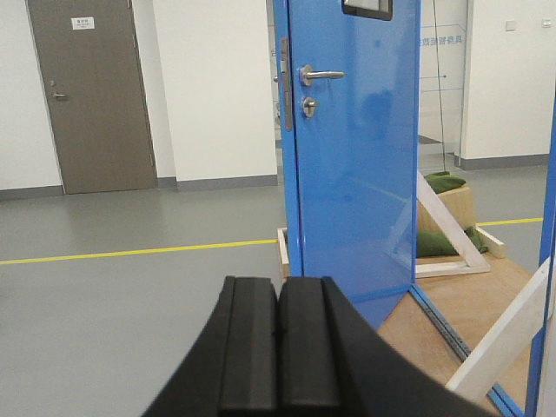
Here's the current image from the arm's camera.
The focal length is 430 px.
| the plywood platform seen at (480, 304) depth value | 1.80 m |
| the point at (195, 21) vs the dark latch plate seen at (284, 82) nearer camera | the dark latch plate seen at (284, 82) |
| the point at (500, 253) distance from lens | 2.17 m |
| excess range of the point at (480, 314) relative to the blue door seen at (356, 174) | 0.34 m |
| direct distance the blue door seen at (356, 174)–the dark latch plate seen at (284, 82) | 0.47 m |
